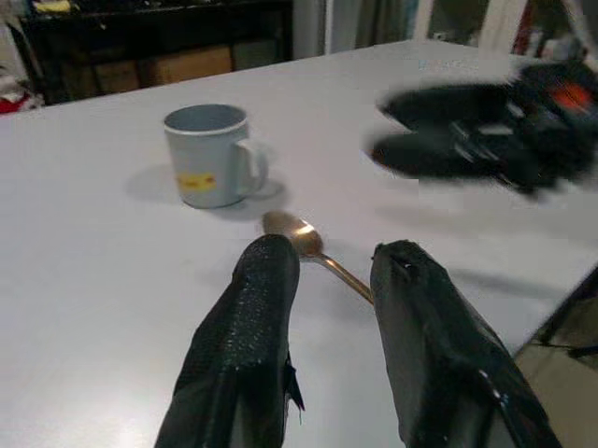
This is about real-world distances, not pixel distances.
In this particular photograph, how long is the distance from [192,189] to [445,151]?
0.26 metres

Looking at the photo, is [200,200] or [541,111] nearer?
[541,111]

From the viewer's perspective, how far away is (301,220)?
35.1 cm

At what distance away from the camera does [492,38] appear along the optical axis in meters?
1.27

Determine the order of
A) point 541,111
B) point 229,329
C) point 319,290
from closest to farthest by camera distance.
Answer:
point 229,329 < point 541,111 < point 319,290

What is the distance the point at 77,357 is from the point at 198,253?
0.12m

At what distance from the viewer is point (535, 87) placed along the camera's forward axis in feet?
0.60

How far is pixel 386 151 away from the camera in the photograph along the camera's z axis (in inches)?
7.81

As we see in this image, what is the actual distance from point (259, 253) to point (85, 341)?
227 millimetres

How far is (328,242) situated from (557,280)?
0.18 metres

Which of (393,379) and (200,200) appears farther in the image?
(200,200)

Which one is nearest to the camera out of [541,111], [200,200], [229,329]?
[229,329]

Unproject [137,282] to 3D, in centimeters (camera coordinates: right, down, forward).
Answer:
(-12.7, 4.5, 29.5)

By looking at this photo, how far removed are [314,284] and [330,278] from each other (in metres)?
0.01

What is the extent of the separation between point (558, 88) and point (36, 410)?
320 millimetres

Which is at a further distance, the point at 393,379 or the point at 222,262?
the point at 222,262

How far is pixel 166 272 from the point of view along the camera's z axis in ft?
1.00

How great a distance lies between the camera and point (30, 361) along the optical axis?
0.24 meters

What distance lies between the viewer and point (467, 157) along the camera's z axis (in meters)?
0.17

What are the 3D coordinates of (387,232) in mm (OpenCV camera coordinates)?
(76, 8, 342)

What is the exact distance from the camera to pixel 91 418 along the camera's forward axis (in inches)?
8.34

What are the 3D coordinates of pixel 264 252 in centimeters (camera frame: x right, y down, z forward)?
(-0.8, 0.6, 8.4)

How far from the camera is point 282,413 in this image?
6.8 cm
